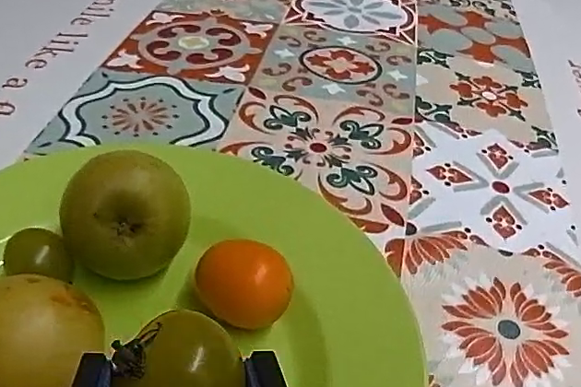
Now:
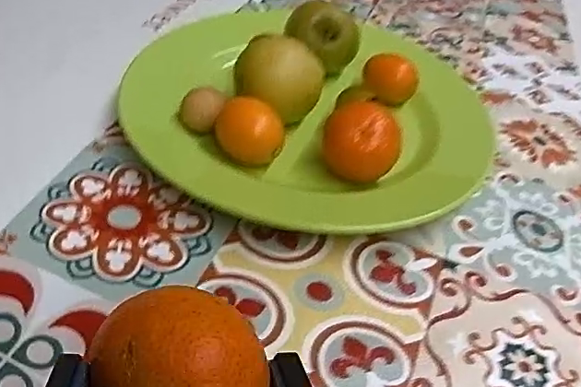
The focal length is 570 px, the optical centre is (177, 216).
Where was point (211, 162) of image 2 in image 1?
out of view
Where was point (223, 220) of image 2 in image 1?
out of view
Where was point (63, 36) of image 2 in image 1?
out of view
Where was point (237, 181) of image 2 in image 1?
out of view
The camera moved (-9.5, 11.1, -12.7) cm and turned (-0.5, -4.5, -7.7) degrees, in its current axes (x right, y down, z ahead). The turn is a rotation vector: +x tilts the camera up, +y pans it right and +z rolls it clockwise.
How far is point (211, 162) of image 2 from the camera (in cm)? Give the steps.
In image 1: out of view, so can't triangulate
Depth by eye ≈ 28.3 cm
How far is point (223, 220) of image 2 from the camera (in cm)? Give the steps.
In image 1: out of view, so can't triangulate
Depth by eye ≈ 27.3 cm
